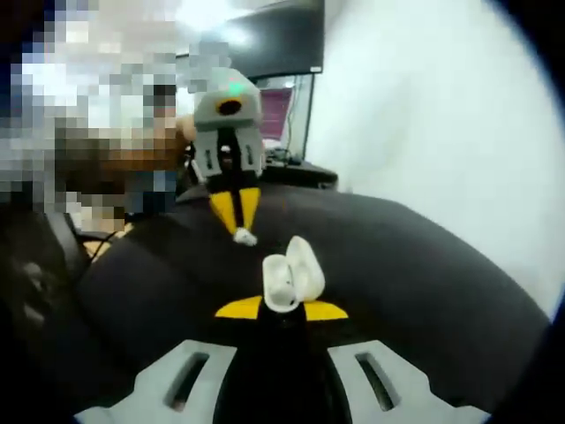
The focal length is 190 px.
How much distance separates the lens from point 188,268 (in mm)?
160

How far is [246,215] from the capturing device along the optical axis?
0.20 meters

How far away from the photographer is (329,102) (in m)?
1.42

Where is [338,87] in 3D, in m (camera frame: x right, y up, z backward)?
(0.449, 1.008, -1.202)

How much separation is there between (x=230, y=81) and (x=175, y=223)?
0.21 m

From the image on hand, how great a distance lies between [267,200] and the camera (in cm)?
41.2

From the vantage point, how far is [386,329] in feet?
0.36

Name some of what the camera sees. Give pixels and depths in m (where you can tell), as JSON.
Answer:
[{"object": "earphone", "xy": [244, 236], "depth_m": 0.192}, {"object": "dark monitor", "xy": [282, 40]}, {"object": "white wall", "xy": [441, 106]}]

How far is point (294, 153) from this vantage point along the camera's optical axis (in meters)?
2.29

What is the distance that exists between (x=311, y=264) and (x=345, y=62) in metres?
1.57

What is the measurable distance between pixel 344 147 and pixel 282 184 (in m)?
0.49

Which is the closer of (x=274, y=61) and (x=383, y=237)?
(x=383, y=237)

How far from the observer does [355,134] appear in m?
0.99

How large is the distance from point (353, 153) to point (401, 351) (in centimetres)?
109.6

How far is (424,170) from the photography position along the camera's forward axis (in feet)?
1.58

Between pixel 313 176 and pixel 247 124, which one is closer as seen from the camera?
pixel 247 124

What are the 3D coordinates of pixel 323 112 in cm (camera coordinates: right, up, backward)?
(39.5, 97.3, -158.3)

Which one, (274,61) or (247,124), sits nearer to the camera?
(247,124)
